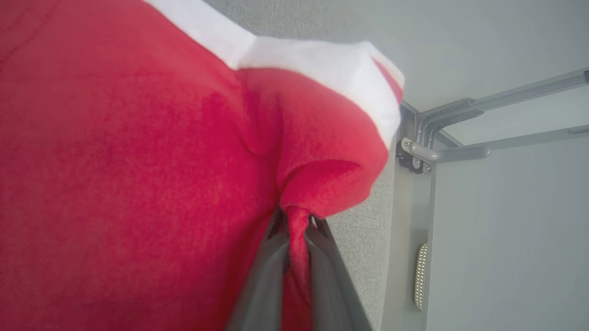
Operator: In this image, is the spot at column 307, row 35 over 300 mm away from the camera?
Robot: Nope
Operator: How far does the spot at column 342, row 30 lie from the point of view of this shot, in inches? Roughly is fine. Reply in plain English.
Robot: The spot at column 342, row 30 appears at a camera distance of 7 in.
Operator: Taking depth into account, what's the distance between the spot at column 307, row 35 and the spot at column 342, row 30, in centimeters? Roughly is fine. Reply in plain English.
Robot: Measured point to point, the spot at column 307, row 35 and the spot at column 342, row 30 are 4 cm apart.
